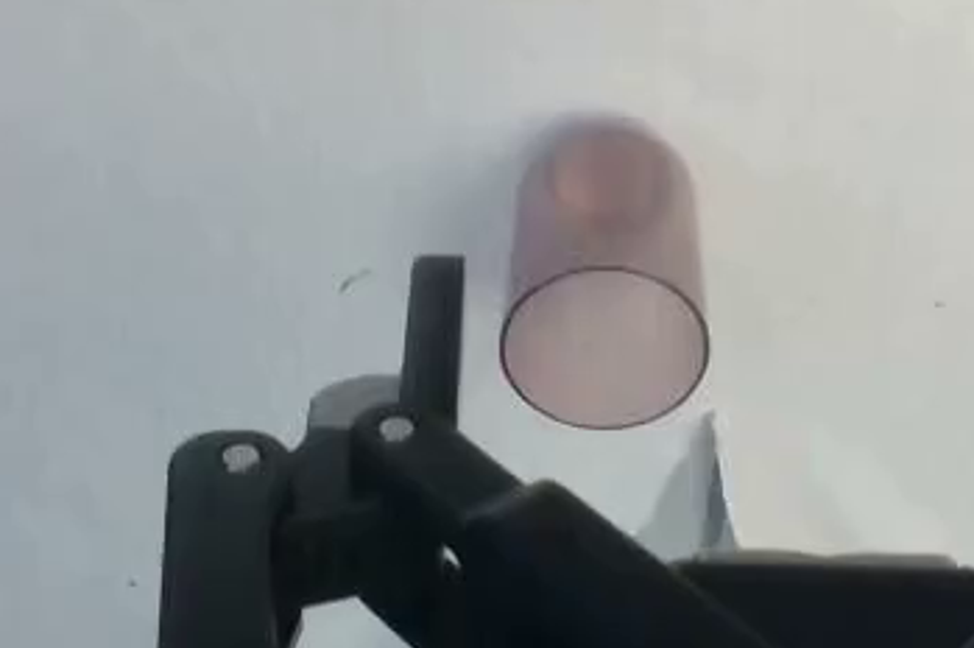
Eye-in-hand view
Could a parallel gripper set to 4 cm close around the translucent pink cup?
no
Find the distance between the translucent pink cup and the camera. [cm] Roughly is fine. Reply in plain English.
Seen from the camera, the translucent pink cup lies at a depth of 53 cm.
